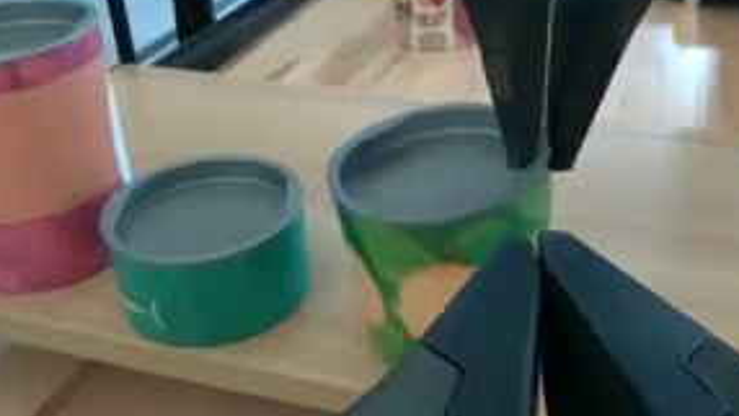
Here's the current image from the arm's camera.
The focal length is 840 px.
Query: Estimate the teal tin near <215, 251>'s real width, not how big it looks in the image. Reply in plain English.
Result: The teal tin near <215, 251> is roughly 5.9 centimetres across.
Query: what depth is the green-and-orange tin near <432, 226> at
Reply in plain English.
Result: The green-and-orange tin near <432, 226> is at a depth of 21.8 centimetres.
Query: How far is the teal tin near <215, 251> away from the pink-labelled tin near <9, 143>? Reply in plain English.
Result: A straight line from the teal tin near <215, 251> to the pink-labelled tin near <9, 143> would be 7.7 centimetres long.
